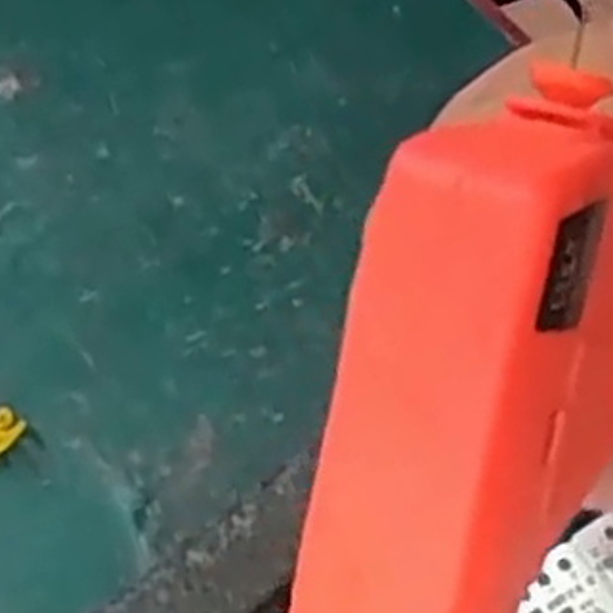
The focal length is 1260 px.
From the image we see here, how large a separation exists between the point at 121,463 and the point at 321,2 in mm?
169

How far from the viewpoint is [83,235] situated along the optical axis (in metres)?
0.346

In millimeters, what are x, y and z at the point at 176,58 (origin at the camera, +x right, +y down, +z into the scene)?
(-40, -77, 385)

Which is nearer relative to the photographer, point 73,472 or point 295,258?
point 73,472

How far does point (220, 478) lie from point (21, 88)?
15.0 cm

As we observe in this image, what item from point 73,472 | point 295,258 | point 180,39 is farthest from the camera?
point 180,39

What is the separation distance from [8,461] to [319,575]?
0.150 m

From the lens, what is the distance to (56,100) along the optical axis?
14.87 inches

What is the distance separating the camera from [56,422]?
31.4 centimetres

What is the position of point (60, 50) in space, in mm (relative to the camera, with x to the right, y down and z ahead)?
(-77, -80, 390)

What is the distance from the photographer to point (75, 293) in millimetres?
335

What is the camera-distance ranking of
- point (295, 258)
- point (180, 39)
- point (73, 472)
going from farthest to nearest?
point (180, 39)
point (295, 258)
point (73, 472)

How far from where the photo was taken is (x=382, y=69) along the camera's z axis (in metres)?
0.377

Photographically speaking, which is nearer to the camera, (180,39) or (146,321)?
(146,321)

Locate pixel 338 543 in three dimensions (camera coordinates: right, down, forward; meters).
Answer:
(0.004, 0.032, 0.176)

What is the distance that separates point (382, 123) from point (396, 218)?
19.4 centimetres

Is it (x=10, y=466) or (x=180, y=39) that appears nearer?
(x=10, y=466)

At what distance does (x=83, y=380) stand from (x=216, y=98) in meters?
0.102

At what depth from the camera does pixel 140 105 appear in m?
0.374

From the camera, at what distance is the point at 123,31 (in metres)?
0.394

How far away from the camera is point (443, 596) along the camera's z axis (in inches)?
6.74

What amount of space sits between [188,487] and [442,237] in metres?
0.149

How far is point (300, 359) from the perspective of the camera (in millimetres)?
322
